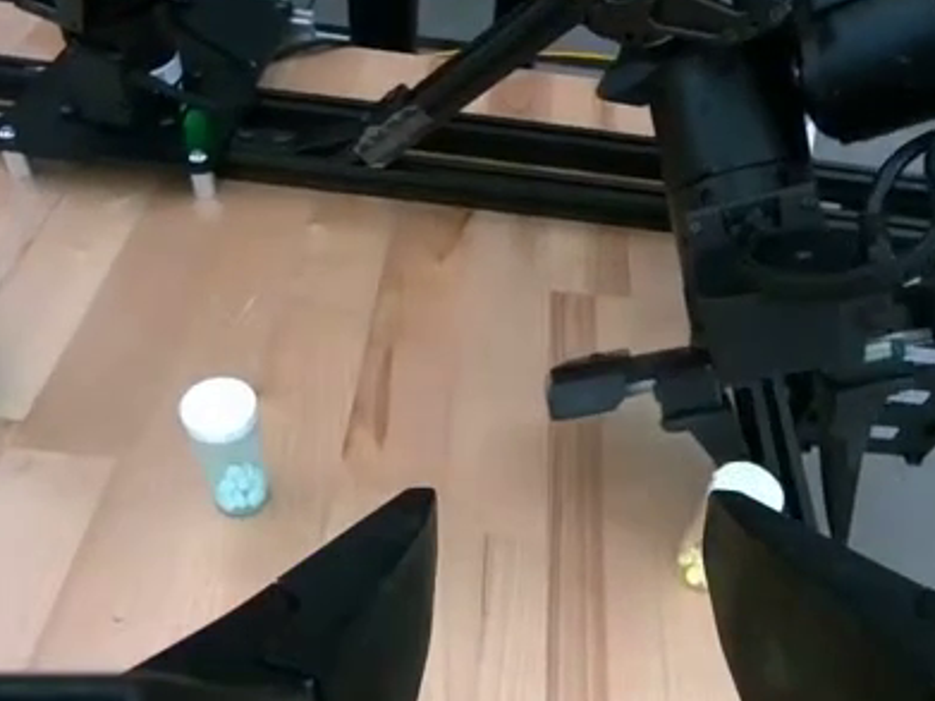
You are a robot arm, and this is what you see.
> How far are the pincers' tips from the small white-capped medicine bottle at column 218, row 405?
20.9 cm
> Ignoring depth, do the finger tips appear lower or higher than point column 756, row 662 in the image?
higher
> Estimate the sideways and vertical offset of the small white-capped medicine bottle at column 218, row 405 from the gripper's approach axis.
left 11.4 cm, then down 4.3 cm
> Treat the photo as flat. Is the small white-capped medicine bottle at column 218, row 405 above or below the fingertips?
above
